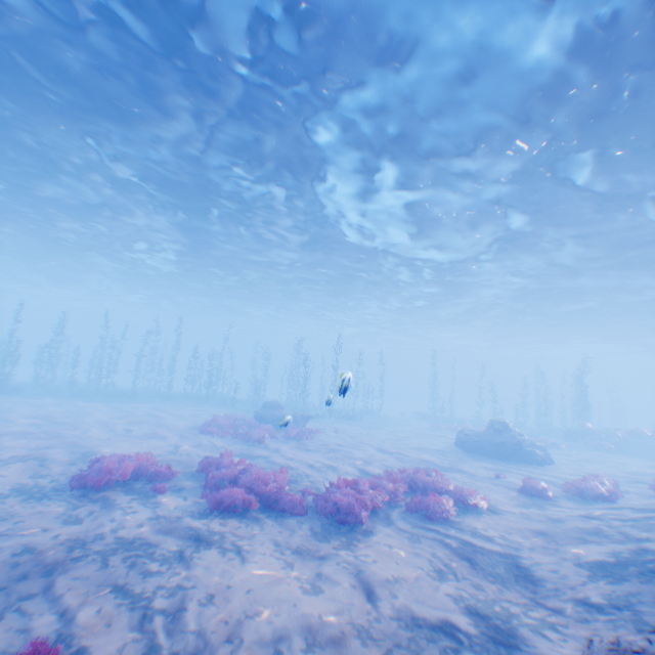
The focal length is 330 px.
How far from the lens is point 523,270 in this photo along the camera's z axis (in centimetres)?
2389

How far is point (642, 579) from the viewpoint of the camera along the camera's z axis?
18.2 feet

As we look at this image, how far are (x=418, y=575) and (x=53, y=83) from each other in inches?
715

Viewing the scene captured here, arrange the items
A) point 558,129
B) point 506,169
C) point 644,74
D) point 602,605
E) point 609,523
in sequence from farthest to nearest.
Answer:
point 506,169 > point 558,129 > point 644,74 > point 609,523 > point 602,605

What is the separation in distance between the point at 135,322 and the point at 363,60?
8523cm

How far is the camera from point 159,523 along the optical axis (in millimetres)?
7160

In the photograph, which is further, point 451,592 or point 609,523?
point 609,523

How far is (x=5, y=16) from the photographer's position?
9.34m

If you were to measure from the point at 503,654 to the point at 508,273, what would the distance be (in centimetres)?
2482

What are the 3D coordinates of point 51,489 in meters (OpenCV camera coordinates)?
(-7.05, 4.15, 8.38)

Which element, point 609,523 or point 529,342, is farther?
point 529,342

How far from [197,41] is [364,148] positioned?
6.52 meters

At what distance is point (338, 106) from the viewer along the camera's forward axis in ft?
37.0

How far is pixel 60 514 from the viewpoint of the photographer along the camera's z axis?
7145mm

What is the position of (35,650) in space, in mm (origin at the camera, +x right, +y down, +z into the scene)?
(-3189, 3524, 3574)

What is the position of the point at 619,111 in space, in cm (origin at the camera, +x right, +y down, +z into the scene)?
(925, -685, 1037)

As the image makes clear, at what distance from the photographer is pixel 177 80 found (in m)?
10.9

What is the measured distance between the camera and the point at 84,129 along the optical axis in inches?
537

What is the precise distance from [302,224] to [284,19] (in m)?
11.6

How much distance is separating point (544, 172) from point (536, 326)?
110 ft

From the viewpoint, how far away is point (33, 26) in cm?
952

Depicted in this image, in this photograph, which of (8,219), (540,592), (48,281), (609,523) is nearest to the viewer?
(540,592)
